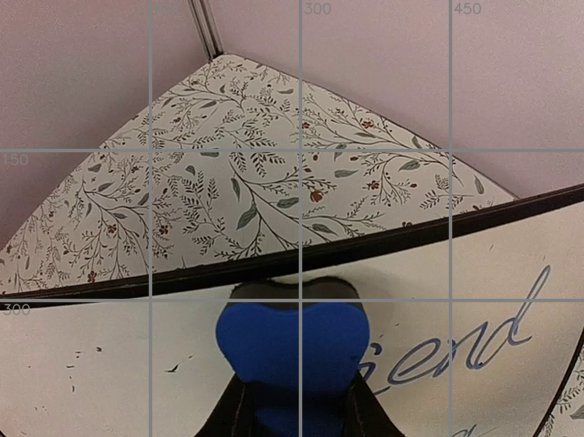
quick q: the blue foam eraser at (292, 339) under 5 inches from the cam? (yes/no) yes
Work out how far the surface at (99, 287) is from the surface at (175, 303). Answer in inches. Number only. 1.1
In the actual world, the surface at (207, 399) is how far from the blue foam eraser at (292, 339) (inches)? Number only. 2.3
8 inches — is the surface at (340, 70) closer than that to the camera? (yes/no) no
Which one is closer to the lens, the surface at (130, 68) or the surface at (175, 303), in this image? surface at (175, 303)
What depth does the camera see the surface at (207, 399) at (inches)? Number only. 4.0
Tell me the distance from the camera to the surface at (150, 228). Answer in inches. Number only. 15.2
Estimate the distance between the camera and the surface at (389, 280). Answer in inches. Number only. 3.5
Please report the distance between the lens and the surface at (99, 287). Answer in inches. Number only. 3.4
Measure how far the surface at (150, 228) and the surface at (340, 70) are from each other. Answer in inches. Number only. 14.4
